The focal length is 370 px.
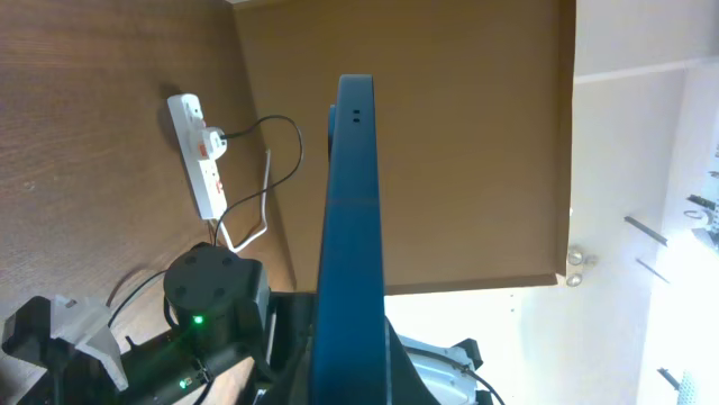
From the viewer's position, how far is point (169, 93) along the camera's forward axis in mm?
567

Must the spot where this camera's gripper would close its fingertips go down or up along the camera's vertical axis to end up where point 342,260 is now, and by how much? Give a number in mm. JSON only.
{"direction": "up", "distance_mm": 21}

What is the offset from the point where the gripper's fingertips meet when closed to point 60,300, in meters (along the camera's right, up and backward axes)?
(-0.212, -0.036, -0.161)

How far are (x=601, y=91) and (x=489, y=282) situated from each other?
2106 mm

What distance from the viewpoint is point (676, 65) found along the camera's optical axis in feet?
7.21

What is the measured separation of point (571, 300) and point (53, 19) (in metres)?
3.38

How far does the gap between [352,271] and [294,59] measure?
93.5cm

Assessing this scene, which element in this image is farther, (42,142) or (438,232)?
(438,232)

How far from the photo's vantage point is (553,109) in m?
0.89

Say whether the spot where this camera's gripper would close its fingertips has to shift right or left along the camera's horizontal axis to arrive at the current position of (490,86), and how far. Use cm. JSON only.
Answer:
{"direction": "right", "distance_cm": 31.7}

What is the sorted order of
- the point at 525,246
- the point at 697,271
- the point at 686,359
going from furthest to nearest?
the point at 686,359
the point at 697,271
the point at 525,246

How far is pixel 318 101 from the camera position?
94.0 cm

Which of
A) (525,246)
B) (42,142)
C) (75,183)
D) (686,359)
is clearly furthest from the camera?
(686,359)

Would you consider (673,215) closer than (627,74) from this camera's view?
No

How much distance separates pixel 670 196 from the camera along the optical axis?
8.389 ft

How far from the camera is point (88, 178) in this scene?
391mm

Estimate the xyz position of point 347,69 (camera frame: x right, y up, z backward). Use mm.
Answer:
(-32, 334, -909)

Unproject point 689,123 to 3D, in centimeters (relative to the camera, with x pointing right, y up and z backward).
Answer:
(217.3, 52.8, -238.6)

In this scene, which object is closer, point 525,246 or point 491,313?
point 525,246

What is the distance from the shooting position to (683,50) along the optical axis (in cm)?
216.6

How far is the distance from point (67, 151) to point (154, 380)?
0.25m

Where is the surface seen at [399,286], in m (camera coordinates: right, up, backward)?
(0.114, -0.243, -1.070)

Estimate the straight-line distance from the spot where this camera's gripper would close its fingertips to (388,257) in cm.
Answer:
96.8

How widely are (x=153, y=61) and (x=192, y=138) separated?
123mm

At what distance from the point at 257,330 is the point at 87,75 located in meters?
0.35

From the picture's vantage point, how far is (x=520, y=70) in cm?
86.9

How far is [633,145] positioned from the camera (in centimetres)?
251.4
